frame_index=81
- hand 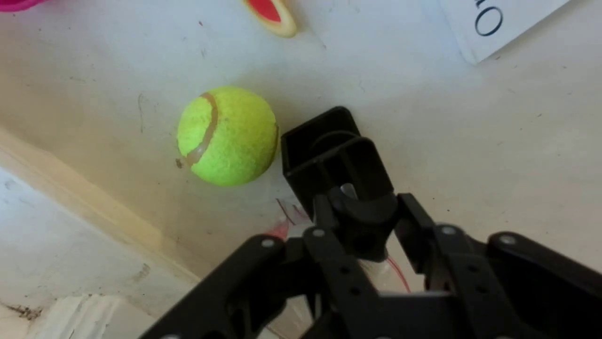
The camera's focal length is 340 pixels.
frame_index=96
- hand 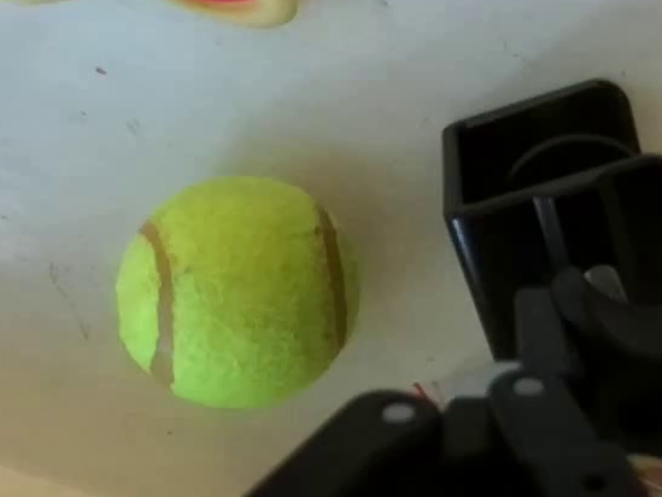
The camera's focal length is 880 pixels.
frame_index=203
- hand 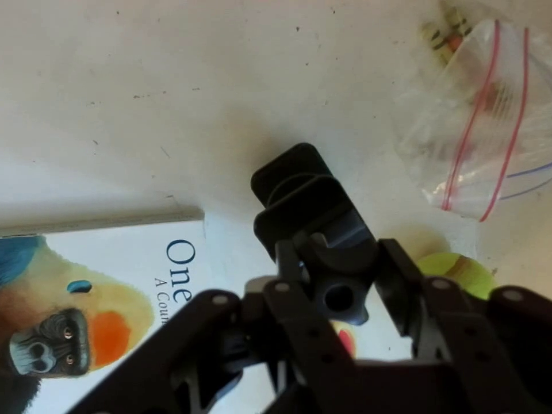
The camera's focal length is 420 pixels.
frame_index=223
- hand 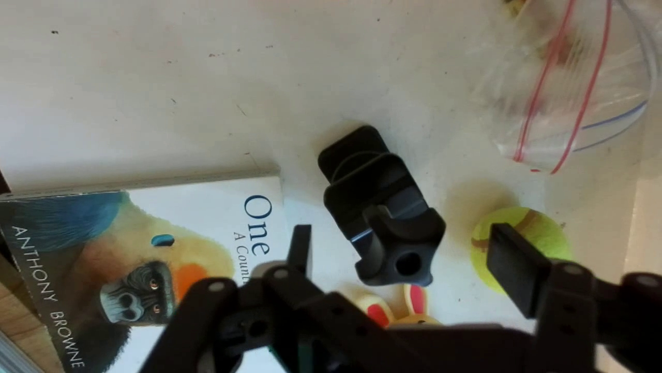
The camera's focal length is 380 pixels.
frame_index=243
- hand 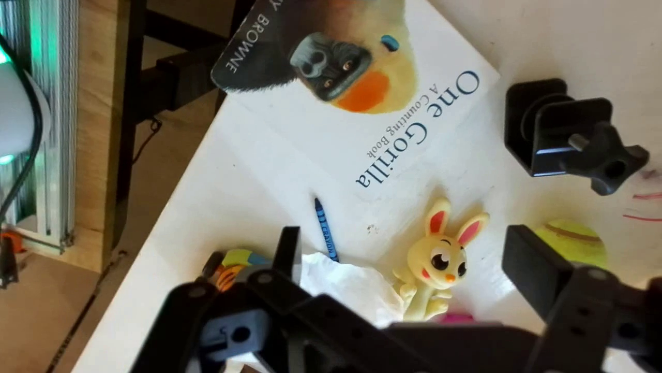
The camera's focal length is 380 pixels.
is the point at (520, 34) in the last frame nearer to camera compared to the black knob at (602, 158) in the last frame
no
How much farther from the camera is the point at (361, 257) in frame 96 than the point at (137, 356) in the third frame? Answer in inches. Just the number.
7.0
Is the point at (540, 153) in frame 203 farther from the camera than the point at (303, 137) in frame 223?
no
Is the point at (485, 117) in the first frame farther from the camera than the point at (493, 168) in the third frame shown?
yes
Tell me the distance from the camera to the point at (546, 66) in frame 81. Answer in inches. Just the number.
9.9
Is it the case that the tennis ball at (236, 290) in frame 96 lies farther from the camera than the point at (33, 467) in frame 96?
no
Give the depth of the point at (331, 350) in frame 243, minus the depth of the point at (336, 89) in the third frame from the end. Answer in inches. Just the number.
-7.0
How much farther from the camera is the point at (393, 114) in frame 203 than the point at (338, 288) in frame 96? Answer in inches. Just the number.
1.5
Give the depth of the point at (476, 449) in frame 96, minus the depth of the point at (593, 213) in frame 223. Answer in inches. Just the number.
-6.8
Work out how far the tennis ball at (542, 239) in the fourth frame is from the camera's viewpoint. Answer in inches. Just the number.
9.2
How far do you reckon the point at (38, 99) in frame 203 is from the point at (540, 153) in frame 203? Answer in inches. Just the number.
10.2
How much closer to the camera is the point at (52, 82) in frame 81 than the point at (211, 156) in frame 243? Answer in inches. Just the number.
5.8
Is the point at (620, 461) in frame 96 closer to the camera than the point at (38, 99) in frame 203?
yes
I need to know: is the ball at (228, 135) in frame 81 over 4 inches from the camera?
yes
